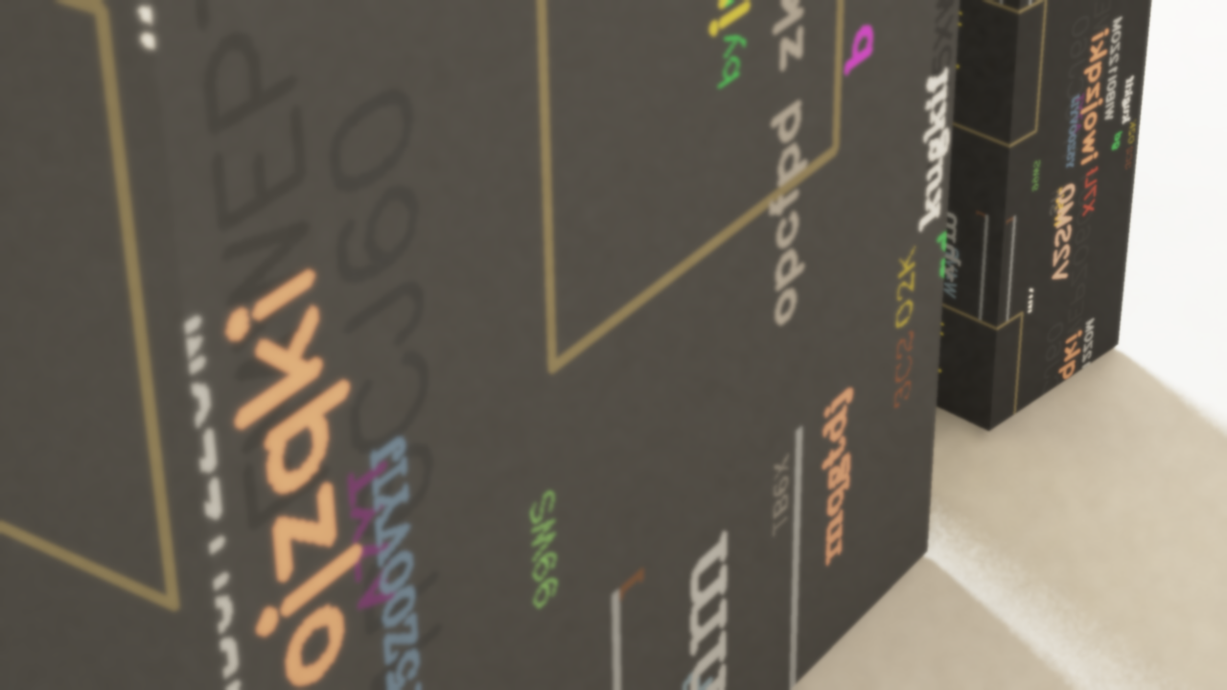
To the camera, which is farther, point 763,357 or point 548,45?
point 763,357

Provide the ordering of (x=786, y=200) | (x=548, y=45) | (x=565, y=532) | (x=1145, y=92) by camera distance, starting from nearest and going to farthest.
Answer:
1. (x=548, y=45)
2. (x=565, y=532)
3. (x=786, y=200)
4. (x=1145, y=92)

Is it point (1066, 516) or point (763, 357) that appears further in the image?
point (1066, 516)

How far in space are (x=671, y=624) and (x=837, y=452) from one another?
4.4 cm

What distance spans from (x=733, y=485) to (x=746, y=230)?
0.04 metres

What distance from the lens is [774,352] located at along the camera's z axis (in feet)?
1.27

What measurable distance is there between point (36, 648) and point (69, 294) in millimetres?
53

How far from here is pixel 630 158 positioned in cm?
33.8

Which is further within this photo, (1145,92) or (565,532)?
(1145,92)

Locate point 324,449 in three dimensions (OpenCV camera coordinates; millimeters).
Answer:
(-31, 11, 303)

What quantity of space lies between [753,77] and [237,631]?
105 millimetres

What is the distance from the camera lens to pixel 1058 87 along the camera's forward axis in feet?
1.50

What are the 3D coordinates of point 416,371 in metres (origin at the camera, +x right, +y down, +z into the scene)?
(-0.022, 0.003, 0.313)

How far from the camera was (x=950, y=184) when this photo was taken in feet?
1.53

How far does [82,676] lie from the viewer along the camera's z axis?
1.036 feet

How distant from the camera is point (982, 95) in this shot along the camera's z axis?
17.85 inches

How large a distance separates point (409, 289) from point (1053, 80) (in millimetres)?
180

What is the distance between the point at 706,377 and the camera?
14.63 inches

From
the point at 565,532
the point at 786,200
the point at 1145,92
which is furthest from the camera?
the point at 1145,92

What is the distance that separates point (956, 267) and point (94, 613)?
20.5 centimetres

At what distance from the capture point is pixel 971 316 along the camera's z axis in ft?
1.56

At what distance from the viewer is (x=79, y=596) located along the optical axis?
309 millimetres

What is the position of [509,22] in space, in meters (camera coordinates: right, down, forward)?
(-0.011, -0.035, 0.308)
